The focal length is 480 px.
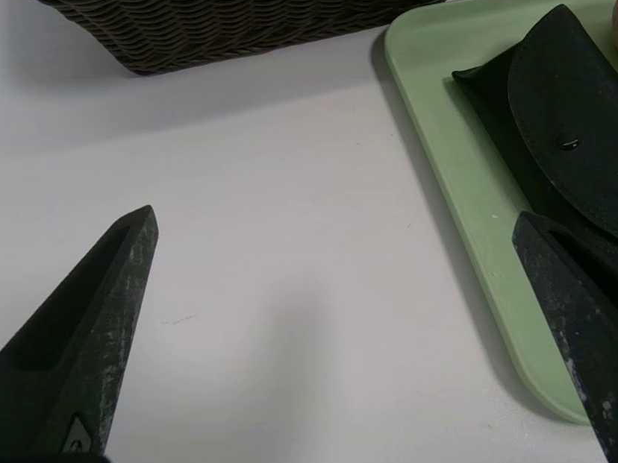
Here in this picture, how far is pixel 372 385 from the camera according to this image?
0.734ft

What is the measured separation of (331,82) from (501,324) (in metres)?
0.182

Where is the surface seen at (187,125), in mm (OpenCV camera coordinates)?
(-76, -66, 301)

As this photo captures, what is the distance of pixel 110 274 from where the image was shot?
0.297 feet

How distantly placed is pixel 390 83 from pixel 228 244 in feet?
0.488

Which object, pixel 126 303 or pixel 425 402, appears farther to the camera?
pixel 425 402

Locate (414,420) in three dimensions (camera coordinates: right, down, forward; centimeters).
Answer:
(4.7, 8.5, 21.6)

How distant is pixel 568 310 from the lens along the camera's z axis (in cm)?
9.6

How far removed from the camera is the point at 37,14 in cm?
35.8

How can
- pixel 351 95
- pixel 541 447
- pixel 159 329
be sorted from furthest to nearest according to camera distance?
pixel 351 95 > pixel 159 329 > pixel 541 447

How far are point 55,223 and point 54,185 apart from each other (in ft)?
0.089

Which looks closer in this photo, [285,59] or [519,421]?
[519,421]

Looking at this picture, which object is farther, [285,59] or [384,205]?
[285,59]

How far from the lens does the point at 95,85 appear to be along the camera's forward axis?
321mm

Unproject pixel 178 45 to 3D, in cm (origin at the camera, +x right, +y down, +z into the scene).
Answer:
(-8.2, -11.6, 29.9)

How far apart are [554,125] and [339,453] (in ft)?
0.632

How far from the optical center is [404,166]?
0.923 feet

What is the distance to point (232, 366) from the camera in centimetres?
23.0

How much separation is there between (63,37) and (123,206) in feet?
0.530

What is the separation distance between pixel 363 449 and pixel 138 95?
0.253 meters

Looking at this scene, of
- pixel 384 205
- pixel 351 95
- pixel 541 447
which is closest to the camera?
pixel 541 447

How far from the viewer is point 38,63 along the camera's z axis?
33.4cm

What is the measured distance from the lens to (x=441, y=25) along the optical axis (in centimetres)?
32.6
